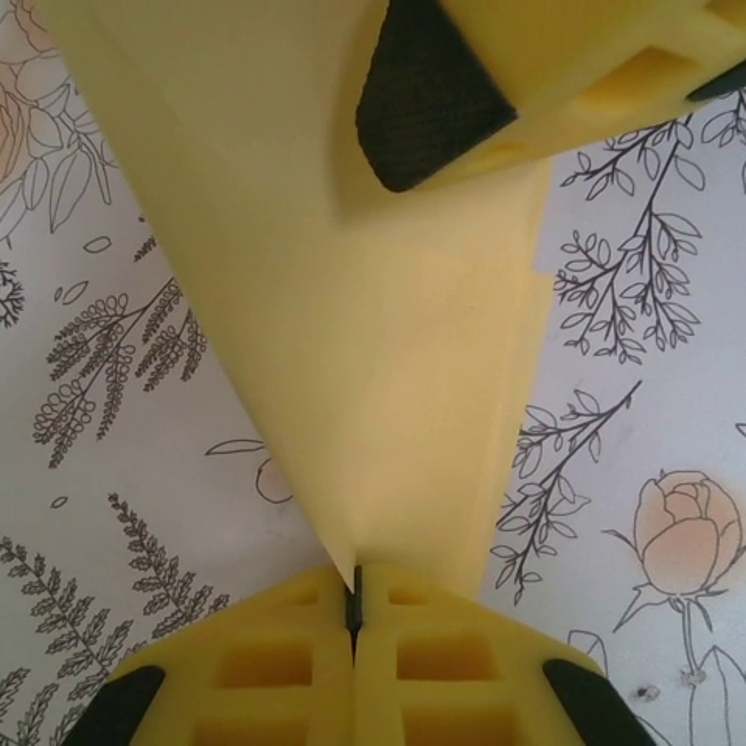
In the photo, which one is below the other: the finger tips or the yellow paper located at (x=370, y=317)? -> The finger tips
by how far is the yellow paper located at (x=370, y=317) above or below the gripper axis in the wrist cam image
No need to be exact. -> Up 0.04 metres
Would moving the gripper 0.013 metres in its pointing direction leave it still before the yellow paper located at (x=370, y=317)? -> Yes
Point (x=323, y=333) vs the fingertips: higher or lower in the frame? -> Higher
